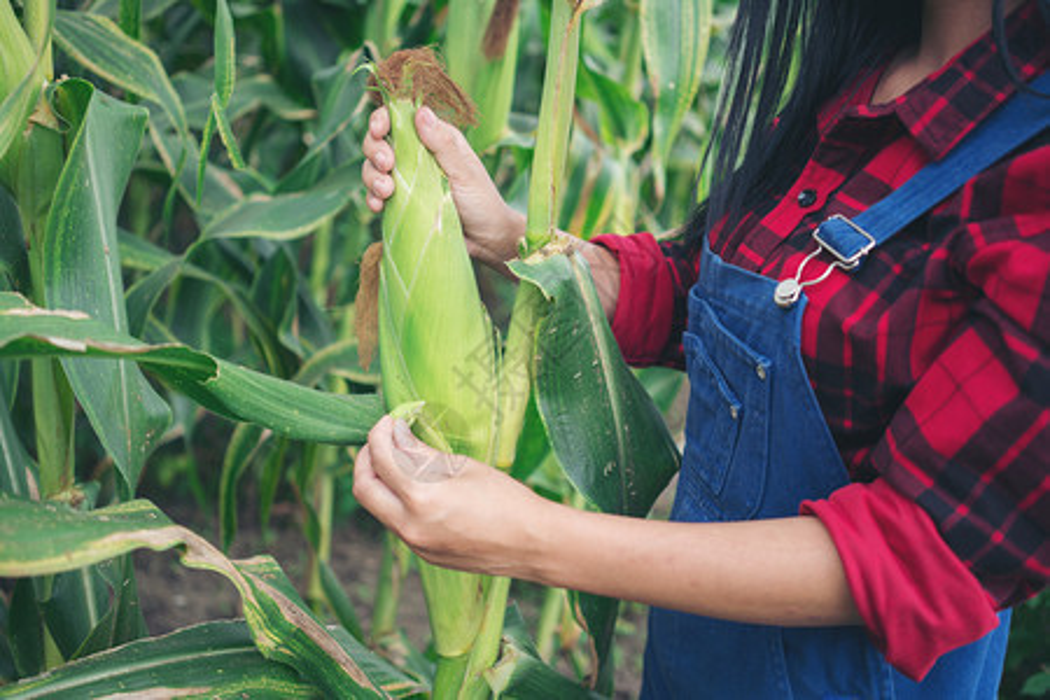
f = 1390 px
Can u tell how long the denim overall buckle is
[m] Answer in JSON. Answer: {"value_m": 0.061}
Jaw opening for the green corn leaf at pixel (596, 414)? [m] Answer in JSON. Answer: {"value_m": 0.068}
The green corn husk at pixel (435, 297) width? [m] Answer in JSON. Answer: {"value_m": 0.058}
